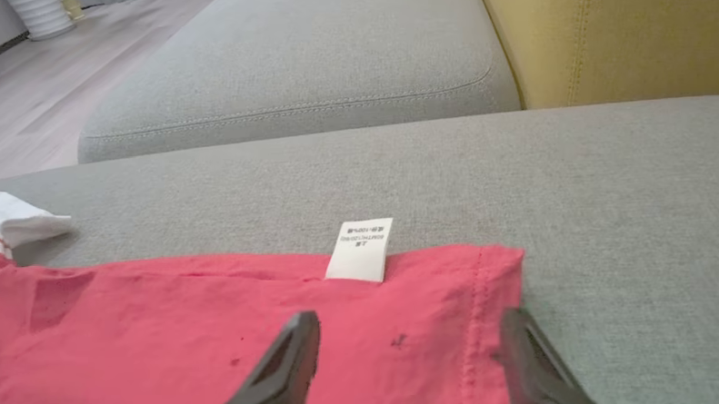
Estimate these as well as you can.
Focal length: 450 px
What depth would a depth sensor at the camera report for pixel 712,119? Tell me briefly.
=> About 29.1cm.
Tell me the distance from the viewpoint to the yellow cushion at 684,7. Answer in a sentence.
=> The yellow cushion at 684,7 sits about 38.1cm away.
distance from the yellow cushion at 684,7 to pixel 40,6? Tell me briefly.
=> Roughly 362.4cm.
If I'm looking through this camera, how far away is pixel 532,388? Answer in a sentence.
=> It's roughly 7.7cm from the lens.
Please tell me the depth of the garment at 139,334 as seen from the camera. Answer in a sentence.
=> The camera is 20.2cm from the garment at 139,334.
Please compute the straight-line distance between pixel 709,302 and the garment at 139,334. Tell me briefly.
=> Around 24.5cm.
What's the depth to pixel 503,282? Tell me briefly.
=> Close to 16.6cm.
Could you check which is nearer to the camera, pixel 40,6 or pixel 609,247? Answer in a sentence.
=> Pixel 609,247 is nearer.
